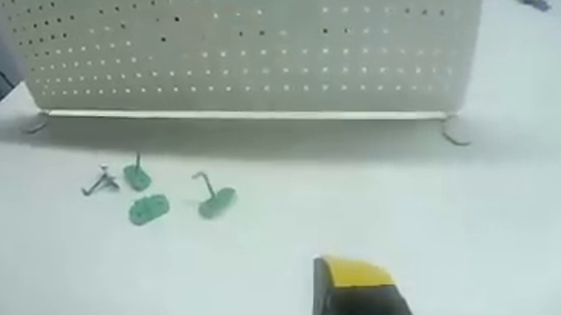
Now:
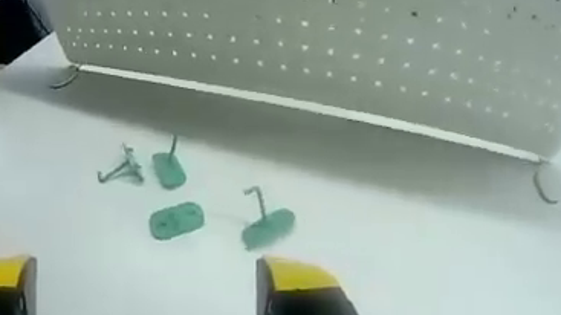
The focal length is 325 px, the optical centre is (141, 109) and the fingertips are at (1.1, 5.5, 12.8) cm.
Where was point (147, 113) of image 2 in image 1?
[113, 140]
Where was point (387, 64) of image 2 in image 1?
[309, 72]
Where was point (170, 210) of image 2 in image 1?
[144, 202]
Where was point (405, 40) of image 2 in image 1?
[321, 51]
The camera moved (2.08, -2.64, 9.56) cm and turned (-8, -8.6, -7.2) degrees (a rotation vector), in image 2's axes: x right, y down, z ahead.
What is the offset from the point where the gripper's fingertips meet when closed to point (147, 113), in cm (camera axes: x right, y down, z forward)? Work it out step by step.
In image 1: (113, 140)
Lens distortion: small
Corrected for the turn = (113, 140) rotated by (8, 8.6, 7.2) degrees = (161, 94)
Disparity in y = 94 - 113 = -19 px
Pixels from centre = 94 - 109 = -15 px
Depth = (focal length * move down - pixels from centre * move ahead) / disparity = (325 * (-2.64) - (-15) * 9.56) / (-19) = (-858 - (-143.4)) / (-19) = -714.6 / (-19) = 37.6 cm
Right of the camera = (x - centre x) * depth / focal length = (147 - 141) * 37.6 / 325 = 0.7 cm
Down from the camera = (y - centre y) * depth / focal length = (113 - 109) * 37.6 / 325 = 0.5 cm
Offset = (right, down, depth) - fingertips = (0.7, 0.5, 37.6) - (1.1, 5.5, 12.8) = (-0.4, -5.0, 24.8) cm
If I closed now, would that point be between the fingertips? no
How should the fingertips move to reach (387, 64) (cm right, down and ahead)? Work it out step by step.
In image 1: (309, 72)
Lens distortion: too large to triangulate
Depth by eye ~ 23.0 cm
Right of the camera ~ 22.3 cm
Down from the camera ~ -4.0 cm
Offset = (right, down, depth) - fingertips = (22.3, -4.0, 23.0) - (1.1, 5.5, 12.8) = (21.2, -9.5, 10.2) cm
If I closed now, would that point be between the fingertips? no
